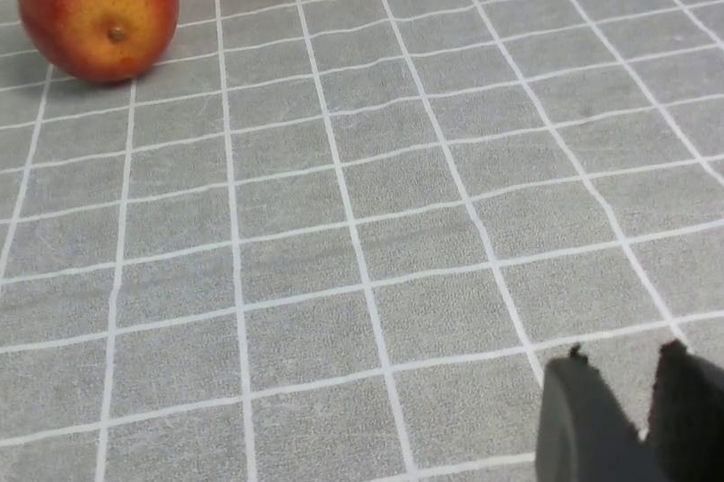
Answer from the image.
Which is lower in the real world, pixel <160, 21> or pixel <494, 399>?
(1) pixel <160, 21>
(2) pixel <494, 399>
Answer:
2
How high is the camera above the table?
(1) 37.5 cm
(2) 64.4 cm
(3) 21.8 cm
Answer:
3
